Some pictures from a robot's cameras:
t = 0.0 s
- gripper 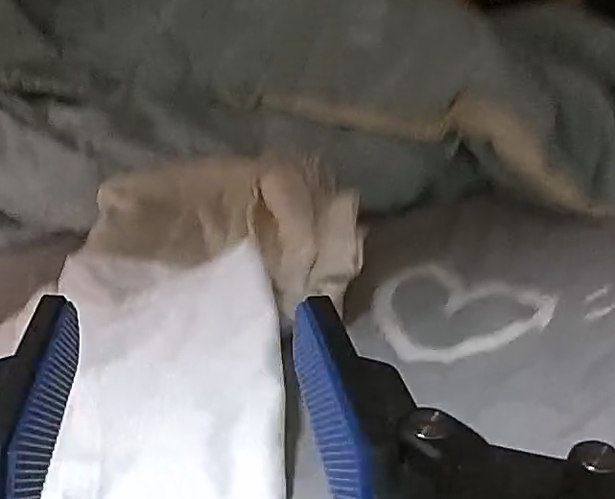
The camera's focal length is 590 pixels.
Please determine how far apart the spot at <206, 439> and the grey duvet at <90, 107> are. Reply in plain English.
Between the spot at <206, 439> and the grey duvet at <90, 107>, the distance is 41.6 centimetres.
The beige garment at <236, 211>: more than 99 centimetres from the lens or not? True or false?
False.
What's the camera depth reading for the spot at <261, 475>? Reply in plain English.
From the viewpoint of this photo, the spot at <261, 475> is 27.9 centimetres away.
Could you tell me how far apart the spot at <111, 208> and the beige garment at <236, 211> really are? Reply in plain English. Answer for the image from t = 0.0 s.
A straight line from the spot at <111, 208> to the beige garment at <236, 211> would be 11.0 centimetres long.
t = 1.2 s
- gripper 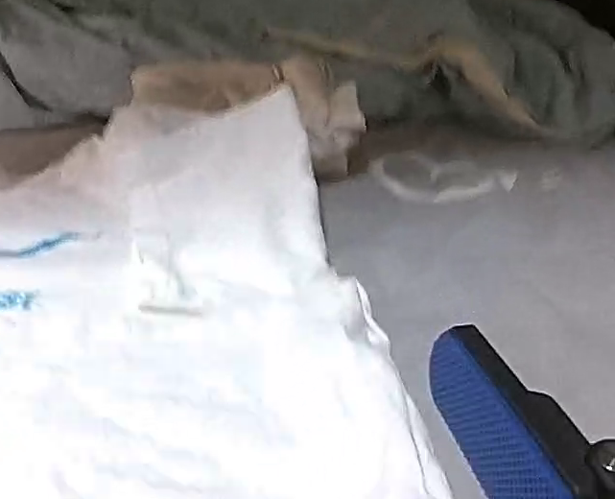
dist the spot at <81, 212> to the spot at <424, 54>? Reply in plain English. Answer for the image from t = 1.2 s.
As the crow flies, the spot at <81, 212> to the spot at <424, 54> is 42.6 centimetres.
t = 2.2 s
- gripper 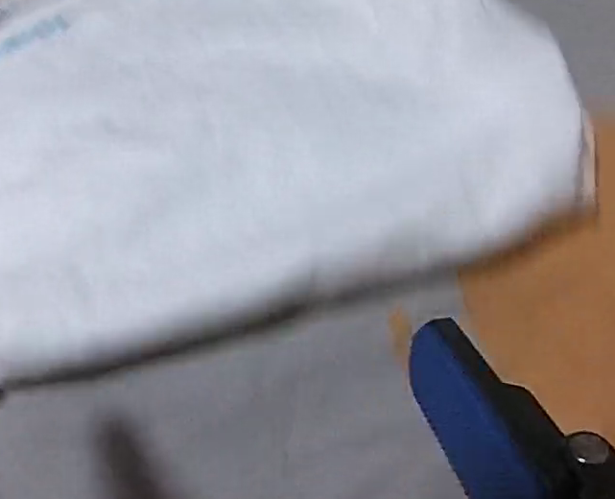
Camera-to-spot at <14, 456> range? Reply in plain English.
Looking through the camera, the spot at <14, 456> is about 14.1 centimetres away.
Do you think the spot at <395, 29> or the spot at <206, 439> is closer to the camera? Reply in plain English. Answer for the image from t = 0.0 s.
Of the spot at <395, 29> and the spot at <206, 439>, the camera is closer to the spot at <206, 439>.
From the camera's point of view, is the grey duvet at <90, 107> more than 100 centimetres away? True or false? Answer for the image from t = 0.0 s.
False.
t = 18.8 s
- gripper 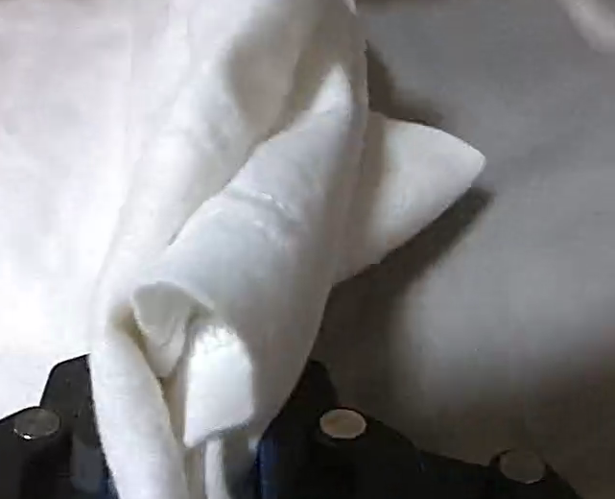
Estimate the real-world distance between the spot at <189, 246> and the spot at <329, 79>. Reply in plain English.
The actual distance between the spot at <189, 246> and the spot at <329, 79> is close to 5.3 centimetres.
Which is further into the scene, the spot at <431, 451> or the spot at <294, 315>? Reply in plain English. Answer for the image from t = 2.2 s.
Checking the spot at <431, 451> against the spot at <294, 315>, the farther from the camera turns out to be the spot at <294, 315>.
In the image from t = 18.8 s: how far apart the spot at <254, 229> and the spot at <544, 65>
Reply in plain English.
As the crow flies, the spot at <254, 229> to the spot at <544, 65> is 13.8 centimetres.
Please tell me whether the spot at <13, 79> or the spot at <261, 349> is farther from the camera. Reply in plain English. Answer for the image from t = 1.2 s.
Of the spot at <13, 79> and the spot at <261, 349>, the camera is farther from the spot at <13, 79>.
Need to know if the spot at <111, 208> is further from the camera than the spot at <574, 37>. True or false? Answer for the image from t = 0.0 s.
False.
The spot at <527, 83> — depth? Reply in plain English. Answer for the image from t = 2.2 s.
Relative to the camera, the spot at <527, 83> sits at a depth of 14.7 centimetres.
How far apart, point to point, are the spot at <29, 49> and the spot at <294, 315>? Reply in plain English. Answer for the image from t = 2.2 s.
Taking depth into account, the spot at <29, 49> and the spot at <294, 315> are 21.4 centimetres apart.
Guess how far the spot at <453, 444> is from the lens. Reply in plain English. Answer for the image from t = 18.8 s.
The estimated depth of the spot at <453, 444> from the camera is 12.7 centimetres.
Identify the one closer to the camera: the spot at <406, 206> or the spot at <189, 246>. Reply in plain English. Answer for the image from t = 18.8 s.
Between the spot at <189, 246> and the spot at <406, 206>, the nearer to the camera turns out to be the spot at <189, 246>.
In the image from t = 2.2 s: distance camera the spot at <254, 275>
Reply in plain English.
Looking through the camera, the spot at <254, 275> is about 14.5 centimetres away.
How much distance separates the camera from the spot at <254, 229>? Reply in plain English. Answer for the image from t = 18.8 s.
The spot at <254, 229> appears at a camera distance of 9.5 centimetres.
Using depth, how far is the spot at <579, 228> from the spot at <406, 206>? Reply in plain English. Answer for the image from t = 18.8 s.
The Euclidean distance from the spot at <579, 228> to the spot at <406, 206> measures 5.4 centimetres.
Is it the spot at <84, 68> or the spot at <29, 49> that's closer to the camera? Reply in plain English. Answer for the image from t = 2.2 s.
When the spot at <84, 68> and the spot at <29, 49> are compared by distance to the camera, the closer is the spot at <84, 68>.
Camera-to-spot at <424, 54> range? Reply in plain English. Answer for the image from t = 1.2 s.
The camera sees the spot at <424, 54> at a depth of 63.9 centimetres.
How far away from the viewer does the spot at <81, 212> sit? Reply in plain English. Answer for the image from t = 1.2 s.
The picture puts the spot at <81, 212> at a depth of 40.8 centimetres.
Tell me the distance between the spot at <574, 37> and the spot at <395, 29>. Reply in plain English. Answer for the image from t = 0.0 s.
Measured point to point, the spot at <574, 37> and the spot at <395, 29> are 22.0 centimetres apart.
